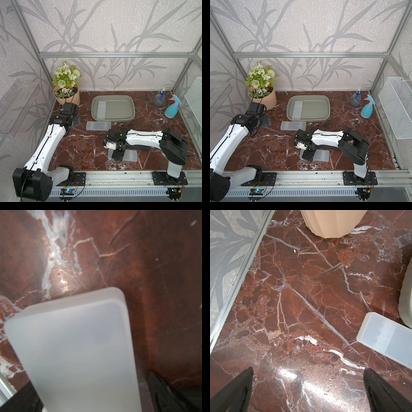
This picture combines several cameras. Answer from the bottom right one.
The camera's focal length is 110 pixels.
Counting only the direction the gripper points, the grey-green storage box at [408, 288] is ahead of the jaw tips by 0.15 m.
Horizontally, the grey-green storage box at [408, 288] is offset from the gripper to the right.
Aiming the tool tip at the potted plant at [331, 222] without moving forward requires 0.05 m to the right and 0.13 m up.
The scene depth at the potted plant at [331, 222] is 0.23 m.
